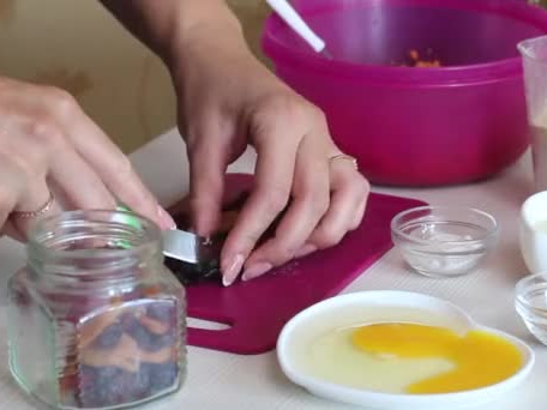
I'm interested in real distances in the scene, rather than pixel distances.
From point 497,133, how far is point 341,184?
17 centimetres

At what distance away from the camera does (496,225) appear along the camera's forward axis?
794 millimetres

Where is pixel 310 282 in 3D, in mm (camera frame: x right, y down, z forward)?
(26, 54, 749)

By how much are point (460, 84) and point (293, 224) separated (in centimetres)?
20

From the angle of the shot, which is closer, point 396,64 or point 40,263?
point 40,263

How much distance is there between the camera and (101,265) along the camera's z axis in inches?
23.0

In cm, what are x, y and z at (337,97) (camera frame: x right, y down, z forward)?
(5, -9, 89)

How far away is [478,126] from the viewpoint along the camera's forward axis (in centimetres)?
89

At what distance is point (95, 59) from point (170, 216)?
2.12 ft

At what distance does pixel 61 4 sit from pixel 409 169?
2.02 ft

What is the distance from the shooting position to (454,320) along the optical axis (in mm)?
671

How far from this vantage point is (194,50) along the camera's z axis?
0.89 meters

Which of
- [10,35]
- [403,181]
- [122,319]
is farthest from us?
[10,35]

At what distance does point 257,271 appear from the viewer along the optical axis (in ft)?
2.47

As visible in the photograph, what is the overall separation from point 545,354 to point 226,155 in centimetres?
30

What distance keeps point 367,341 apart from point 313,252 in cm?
16

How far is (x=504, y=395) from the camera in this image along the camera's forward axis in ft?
2.00

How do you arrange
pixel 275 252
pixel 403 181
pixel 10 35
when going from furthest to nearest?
1. pixel 10 35
2. pixel 403 181
3. pixel 275 252

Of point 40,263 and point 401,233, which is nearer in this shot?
point 40,263

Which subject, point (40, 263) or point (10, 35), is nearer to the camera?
point (40, 263)

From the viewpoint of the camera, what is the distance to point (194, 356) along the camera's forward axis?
665 mm

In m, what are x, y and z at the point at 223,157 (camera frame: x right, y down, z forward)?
(-0.04, -0.04, 0.82)

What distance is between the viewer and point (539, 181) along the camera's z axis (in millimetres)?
873
